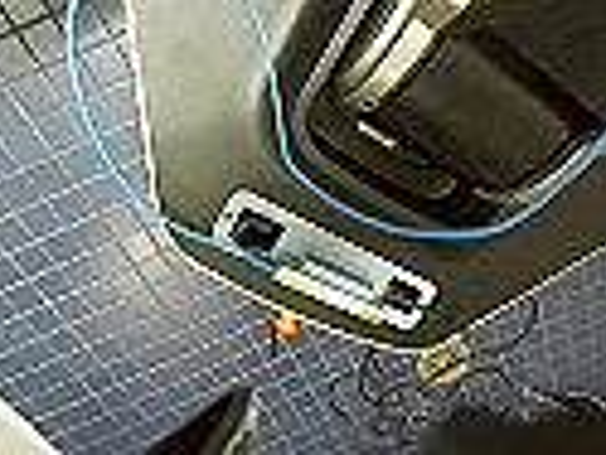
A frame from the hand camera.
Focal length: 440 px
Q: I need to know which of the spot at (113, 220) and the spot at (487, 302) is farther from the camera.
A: Seen from the camera, of the spot at (113, 220) and the spot at (487, 302) the further one is the spot at (113, 220).
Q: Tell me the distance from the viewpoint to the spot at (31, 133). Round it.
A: The range from the camera to the spot at (31, 133) is 24 inches.
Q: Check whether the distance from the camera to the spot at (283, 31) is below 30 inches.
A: yes
